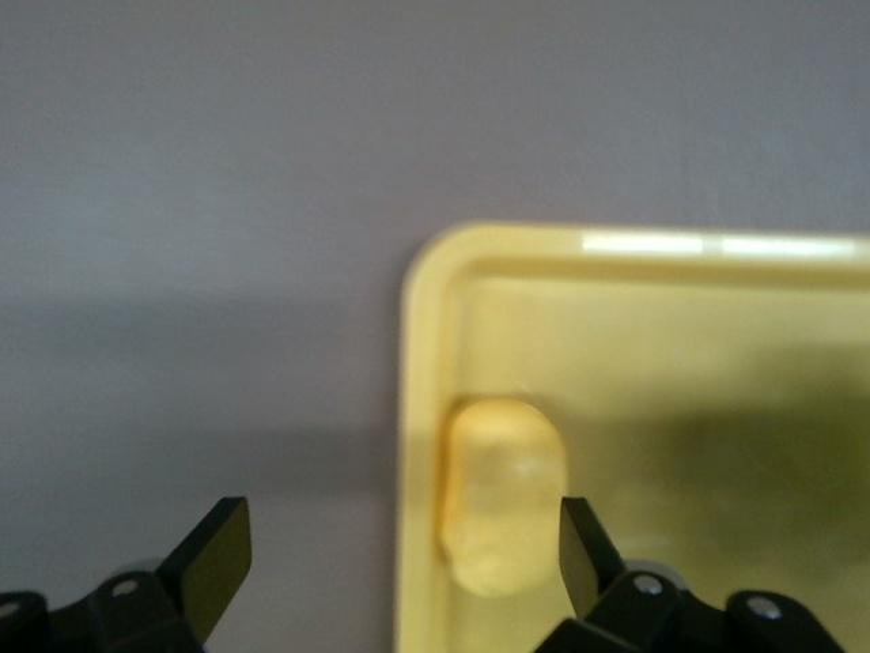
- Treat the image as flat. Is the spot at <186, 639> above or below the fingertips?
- The spot at <186, 639> appears below the fingertips in the image.
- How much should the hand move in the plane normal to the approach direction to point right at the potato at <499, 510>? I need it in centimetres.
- To center the potato at <499, 510> on the tool axis, the gripper moves 4.0 centimetres right and 3.4 centimetres down.
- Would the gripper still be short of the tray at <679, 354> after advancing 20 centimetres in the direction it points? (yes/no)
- No.
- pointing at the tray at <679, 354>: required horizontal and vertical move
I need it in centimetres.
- The end effector points straight at the tray at <679, 354> after shifting 13.6 centimetres right and 4.1 centimetres up.
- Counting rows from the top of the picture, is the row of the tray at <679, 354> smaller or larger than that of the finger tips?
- The row number is smaller for the tray at <679, 354>.
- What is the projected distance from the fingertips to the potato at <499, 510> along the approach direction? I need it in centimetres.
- Along the gripper's pointing direction, the potato at <499, 510> lies ahead of the fingertips by 9.4 centimetres.
